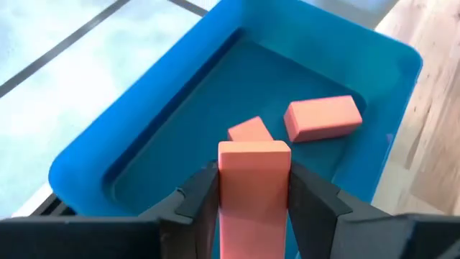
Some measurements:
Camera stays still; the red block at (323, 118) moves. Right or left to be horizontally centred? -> left
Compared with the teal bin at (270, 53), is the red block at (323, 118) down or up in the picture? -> down
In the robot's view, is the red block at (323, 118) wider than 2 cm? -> Yes
